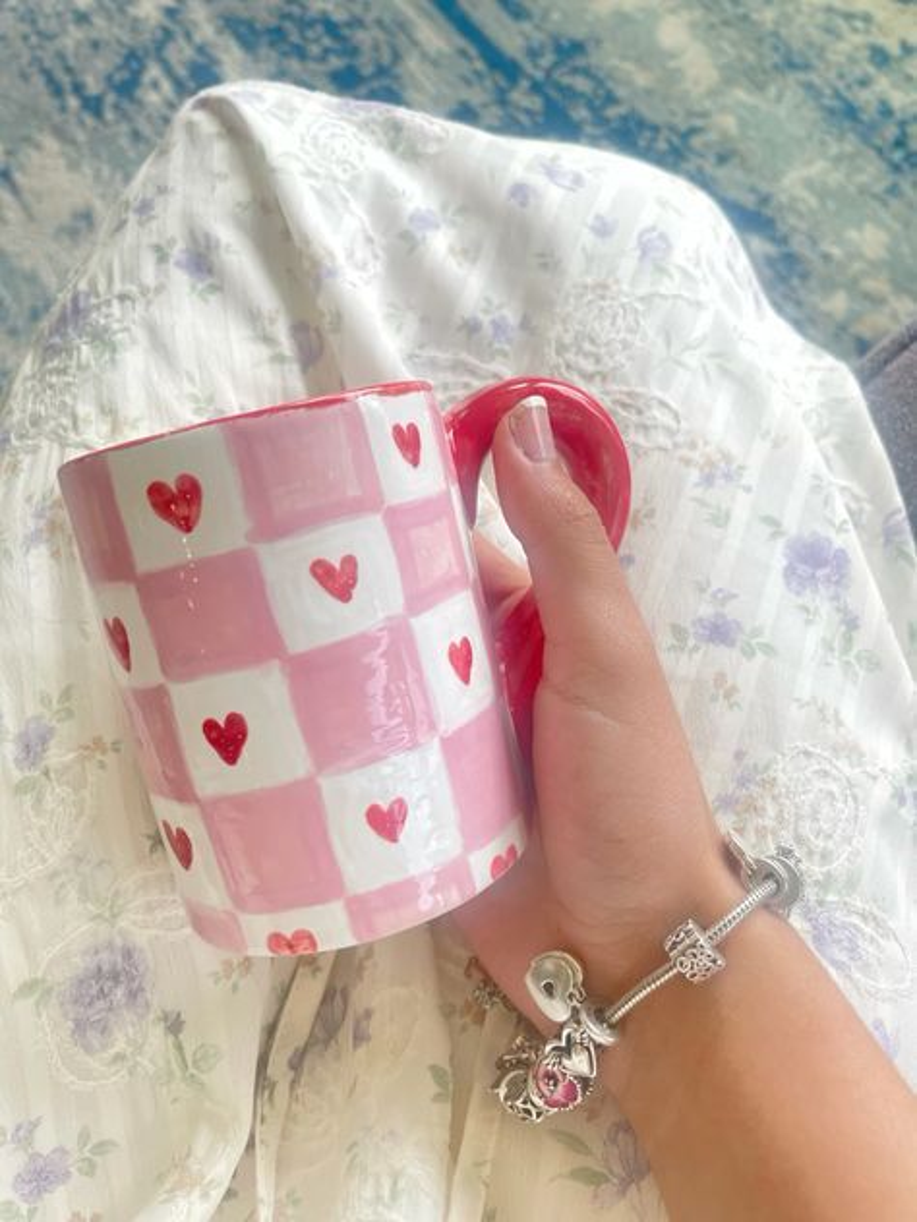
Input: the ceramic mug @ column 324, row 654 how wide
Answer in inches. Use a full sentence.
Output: The real-world width of the ceramic mug @ column 324, row 654 is close to 4 inches.
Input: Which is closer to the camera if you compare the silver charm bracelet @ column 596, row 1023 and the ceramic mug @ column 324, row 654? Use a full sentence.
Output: When the silver charm bracelet @ column 596, row 1023 and the ceramic mug @ column 324, row 654 are compared by distance to the camera, the closer is the ceramic mug.
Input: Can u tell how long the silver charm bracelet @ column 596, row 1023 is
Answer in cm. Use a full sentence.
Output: Taking its longest dimension, the silver charm bracelet @ column 596, row 1023 measures about 7 centimeters.
